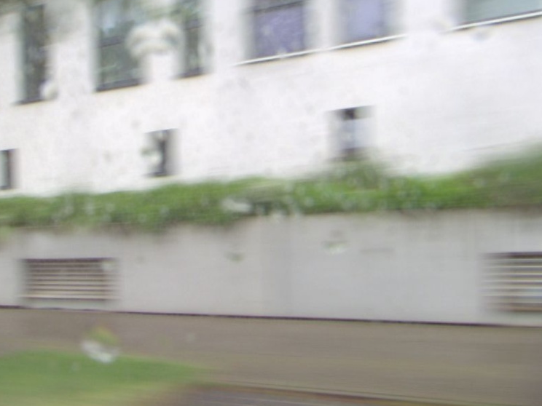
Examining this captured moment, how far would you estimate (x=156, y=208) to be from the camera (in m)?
11.0

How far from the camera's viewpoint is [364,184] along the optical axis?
1086 centimetres

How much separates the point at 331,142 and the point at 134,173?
4.21m

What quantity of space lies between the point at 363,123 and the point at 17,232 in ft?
20.8

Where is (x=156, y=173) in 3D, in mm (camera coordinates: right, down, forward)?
(-2351, -590, 14647)

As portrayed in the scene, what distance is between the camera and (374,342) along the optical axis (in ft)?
26.9

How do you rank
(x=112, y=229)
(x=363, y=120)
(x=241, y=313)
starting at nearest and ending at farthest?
(x=241, y=313) → (x=112, y=229) → (x=363, y=120)

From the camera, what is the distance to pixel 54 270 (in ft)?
39.3

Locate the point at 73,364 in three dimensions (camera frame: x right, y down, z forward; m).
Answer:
(-1.91, 1.51, 6.67)

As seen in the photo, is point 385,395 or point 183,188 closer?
point 385,395

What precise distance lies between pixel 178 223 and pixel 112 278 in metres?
1.67

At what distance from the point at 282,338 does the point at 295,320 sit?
1.47m

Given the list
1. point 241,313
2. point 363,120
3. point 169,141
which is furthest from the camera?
point 169,141

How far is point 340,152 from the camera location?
13.1 meters

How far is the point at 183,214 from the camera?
34.8 ft

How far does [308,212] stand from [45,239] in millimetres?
4708

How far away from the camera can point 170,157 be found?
47.9ft

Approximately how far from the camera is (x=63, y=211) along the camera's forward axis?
38.9ft

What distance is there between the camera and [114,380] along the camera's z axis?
20.1 feet

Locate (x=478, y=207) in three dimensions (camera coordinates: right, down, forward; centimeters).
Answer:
(246, 6, 910)

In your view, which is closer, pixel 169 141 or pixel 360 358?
pixel 360 358

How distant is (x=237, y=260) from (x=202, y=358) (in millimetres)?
3032

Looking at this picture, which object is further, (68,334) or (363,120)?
(363,120)
